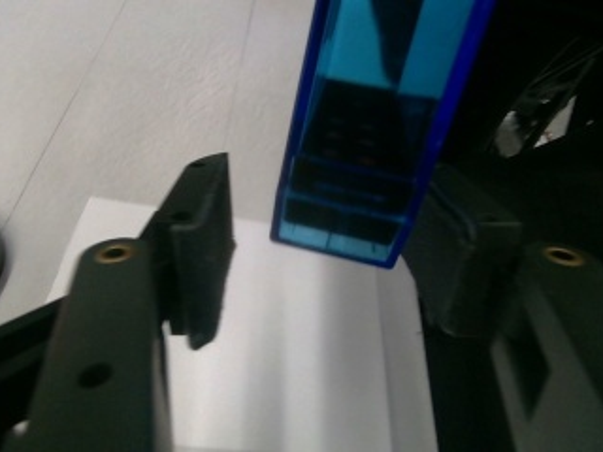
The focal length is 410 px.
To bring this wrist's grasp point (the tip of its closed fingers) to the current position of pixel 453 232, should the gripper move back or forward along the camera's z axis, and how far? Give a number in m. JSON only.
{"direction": "back", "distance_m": 0.021}

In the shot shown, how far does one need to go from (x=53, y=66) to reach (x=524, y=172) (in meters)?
0.324

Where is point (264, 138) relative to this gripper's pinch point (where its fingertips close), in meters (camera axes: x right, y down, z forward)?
(-0.024, -0.049, 0.141)

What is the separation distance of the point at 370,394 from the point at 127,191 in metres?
0.153

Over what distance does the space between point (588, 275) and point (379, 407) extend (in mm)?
123

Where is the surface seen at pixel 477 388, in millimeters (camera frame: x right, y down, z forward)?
(83, 77, 195)

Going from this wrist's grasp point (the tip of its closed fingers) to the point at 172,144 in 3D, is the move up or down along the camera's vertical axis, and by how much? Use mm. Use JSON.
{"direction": "up", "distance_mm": 42}

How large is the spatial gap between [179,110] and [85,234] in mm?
98

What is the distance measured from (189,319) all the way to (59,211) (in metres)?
0.145

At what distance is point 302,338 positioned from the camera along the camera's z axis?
18.4cm

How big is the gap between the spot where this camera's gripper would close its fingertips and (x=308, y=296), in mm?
97

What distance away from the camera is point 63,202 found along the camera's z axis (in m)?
0.196

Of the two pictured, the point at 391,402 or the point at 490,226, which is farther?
the point at 391,402

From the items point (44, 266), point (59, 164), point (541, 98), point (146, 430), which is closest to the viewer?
point (146, 430)

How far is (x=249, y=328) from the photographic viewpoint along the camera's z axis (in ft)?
0.595

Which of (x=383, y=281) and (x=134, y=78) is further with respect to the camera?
(x=134, y=78)

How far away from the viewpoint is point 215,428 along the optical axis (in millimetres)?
157

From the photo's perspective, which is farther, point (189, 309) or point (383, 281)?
point (383, 281)

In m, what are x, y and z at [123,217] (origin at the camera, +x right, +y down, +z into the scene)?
(-0.088, -0.004, 0.198)

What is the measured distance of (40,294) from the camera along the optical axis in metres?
0.169

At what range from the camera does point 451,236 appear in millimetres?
88

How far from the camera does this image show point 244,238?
0.677ft

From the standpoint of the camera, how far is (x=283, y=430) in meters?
0.161

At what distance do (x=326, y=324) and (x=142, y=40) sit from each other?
22.8 centimetres

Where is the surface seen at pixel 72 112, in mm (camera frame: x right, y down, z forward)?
(-131, -65, 229)

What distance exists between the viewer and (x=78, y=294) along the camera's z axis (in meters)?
0.067

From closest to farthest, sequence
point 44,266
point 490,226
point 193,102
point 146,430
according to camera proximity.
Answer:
point 146,430, point 490,226, point 44,266, point 193,102
